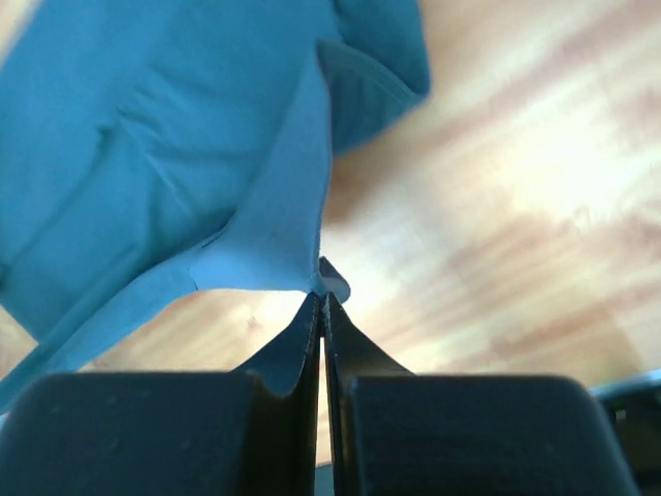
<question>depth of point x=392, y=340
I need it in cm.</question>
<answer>38.4 centimetres.</answer>
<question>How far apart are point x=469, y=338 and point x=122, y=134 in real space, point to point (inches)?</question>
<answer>14.5 inches.</answer>
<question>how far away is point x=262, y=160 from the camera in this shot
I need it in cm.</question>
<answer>32.8 centimetres.</answer>
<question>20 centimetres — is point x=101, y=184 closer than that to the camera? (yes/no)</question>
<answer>No.</answer>
